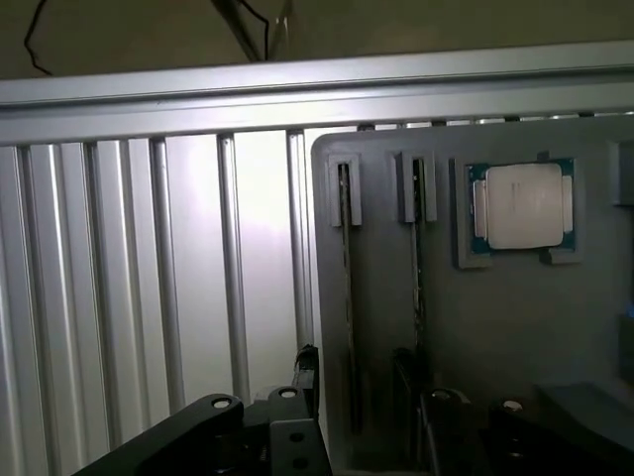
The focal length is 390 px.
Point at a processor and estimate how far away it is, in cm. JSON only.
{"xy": [523, 205], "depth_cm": 19.2}
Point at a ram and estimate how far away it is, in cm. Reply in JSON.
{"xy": [348, 297], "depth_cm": 19.7}
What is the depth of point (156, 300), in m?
0.226
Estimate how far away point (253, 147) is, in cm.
21.9
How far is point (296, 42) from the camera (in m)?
1.060
